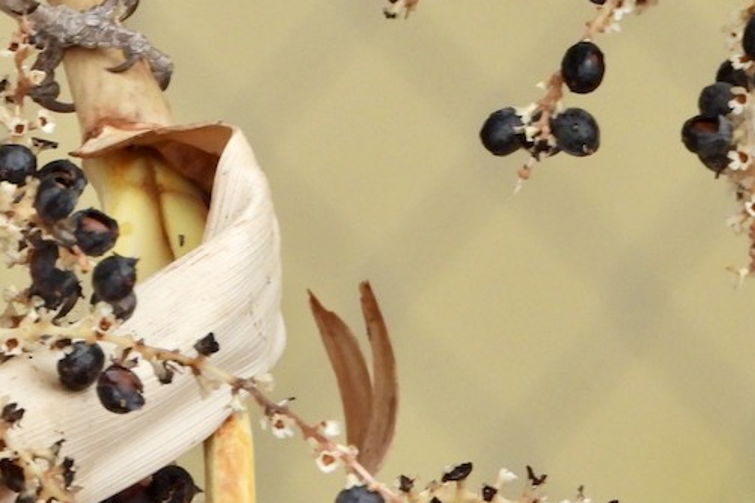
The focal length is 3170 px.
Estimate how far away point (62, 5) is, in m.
0.441
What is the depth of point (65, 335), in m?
0.372
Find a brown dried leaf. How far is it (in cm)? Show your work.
Location: (362, 377)
Edge pixels: (360, 282), (375, 469)
Size in the image = √((375 - 360)² + (469 - 282)²) = 188 px
Actual size ≈ 2.4 cm
Distance from the camera = focal length · actual size / size in the image = 3170 · 2.4 / 188 = 40.5 cm
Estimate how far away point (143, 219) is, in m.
0.408
